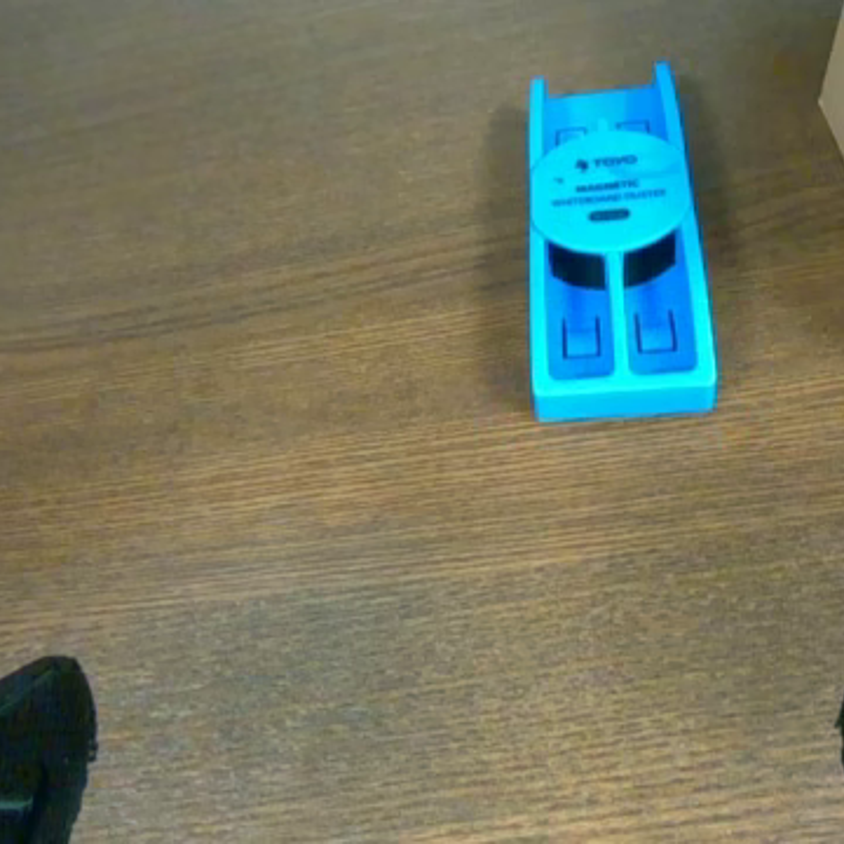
How wide must the gripper open to fit around the blue magnetic whiteboard duster? Say it as you would aloud.
Two inches
